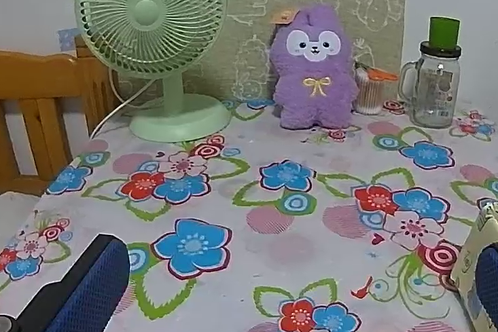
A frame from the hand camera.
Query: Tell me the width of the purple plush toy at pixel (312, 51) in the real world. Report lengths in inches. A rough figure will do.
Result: about 5 in
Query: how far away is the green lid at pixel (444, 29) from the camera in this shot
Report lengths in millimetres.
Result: about 648 mm
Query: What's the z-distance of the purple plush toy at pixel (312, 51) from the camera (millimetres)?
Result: about 683 mm
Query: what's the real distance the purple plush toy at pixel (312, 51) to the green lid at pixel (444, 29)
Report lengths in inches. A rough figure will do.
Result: about 9 in
